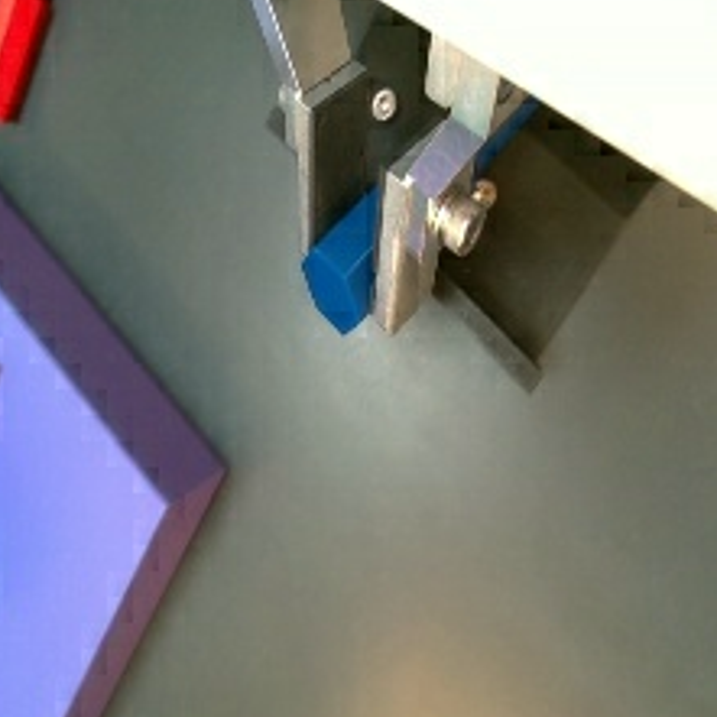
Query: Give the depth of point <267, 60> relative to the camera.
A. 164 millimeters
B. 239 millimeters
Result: B
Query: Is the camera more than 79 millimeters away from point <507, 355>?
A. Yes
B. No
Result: A
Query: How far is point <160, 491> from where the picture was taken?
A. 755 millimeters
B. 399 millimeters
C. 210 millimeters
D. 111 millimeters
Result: C
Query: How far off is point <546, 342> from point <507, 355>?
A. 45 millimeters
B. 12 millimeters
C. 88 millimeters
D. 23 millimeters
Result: A
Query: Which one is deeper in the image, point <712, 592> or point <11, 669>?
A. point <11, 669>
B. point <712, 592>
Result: A
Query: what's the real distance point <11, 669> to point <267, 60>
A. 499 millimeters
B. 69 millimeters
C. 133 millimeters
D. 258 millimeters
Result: D
